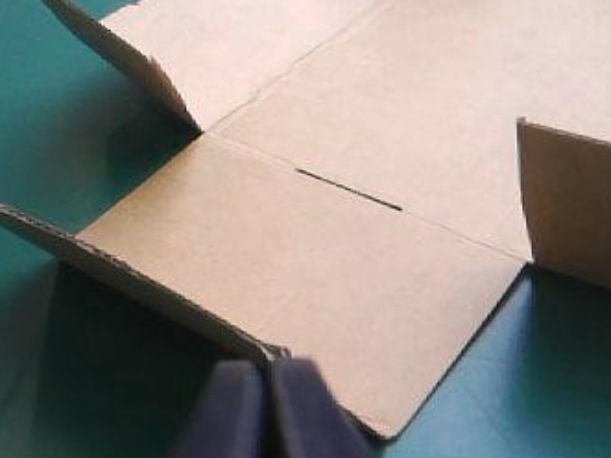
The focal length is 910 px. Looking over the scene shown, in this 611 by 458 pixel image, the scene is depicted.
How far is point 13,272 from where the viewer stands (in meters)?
0.379

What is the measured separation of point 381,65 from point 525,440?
0.750 feet

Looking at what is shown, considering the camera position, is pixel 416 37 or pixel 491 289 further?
pixel 416 37

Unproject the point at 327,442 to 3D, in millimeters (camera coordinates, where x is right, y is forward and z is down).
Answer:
(2, 95, 22)

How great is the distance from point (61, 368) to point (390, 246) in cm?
13.5

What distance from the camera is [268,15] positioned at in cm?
50.4

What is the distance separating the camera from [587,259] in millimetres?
333

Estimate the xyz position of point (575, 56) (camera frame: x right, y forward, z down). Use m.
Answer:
(0.132, 0.454, -0.085)

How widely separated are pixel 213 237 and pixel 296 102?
0.332ft

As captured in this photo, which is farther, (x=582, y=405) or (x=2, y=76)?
(x=2, y=76)

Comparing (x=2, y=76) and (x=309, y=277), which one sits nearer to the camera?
(x=309, y=277)

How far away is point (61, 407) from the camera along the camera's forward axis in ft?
1.059

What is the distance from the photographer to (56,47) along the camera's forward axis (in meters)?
0.523

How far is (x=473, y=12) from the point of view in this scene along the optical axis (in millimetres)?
498

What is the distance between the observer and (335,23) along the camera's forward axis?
50.6 centimetres

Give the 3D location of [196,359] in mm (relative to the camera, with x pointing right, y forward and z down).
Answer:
(-40, 333, 47)

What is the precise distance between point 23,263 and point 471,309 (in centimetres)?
18.6

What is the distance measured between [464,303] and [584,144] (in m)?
0.078

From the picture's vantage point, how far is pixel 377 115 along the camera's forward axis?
0.435m

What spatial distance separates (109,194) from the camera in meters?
0.412

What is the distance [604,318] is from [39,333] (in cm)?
20.8
